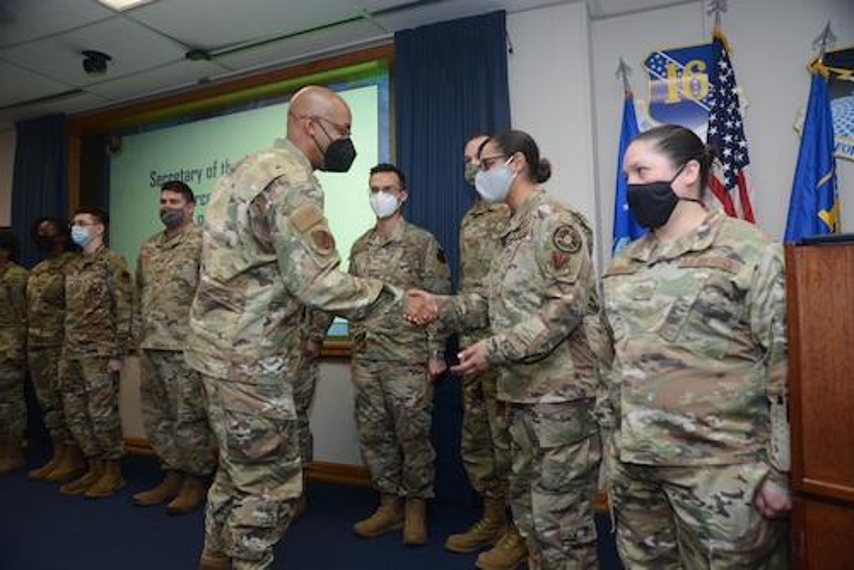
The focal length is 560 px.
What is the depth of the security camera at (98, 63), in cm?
382.3
